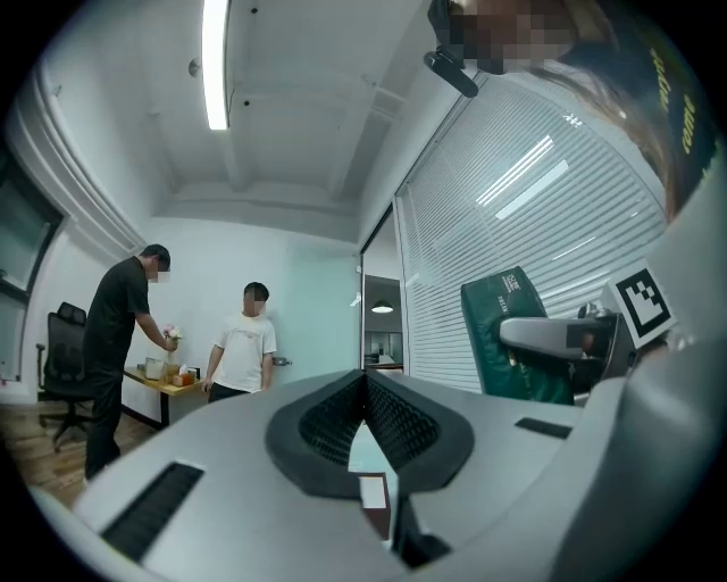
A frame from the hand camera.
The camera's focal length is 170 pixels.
> I want the one farther from the camera, pixel <320, 341> or pixel <419, 274>.
pixel <320, 341>
> depth from camera for pixel <250, 346>
Give it in metres. Just the number.
1.26
> What distance separates pixel <256, 231> from the camera in metres? Just the number.
1.86
> Could you check which is nearer to the camera, pixel <339, 157> or pixel <500, 226>?
pixel <500, 226>
> What's the distance to pixel <435, 165> from the camera position in metres? Just the number.
0.91
